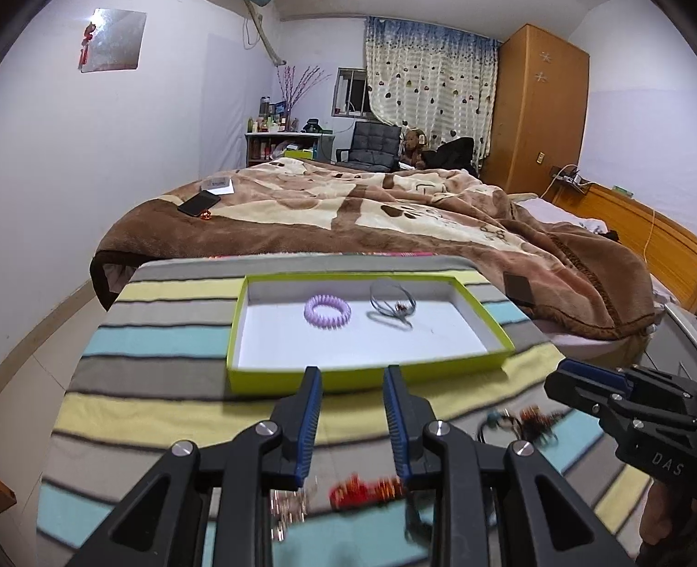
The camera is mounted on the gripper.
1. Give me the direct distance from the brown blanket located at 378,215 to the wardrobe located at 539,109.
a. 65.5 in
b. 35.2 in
a
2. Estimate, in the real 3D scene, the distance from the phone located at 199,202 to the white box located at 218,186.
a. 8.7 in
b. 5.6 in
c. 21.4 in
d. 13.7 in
b
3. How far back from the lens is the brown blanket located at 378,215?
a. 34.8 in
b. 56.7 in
a
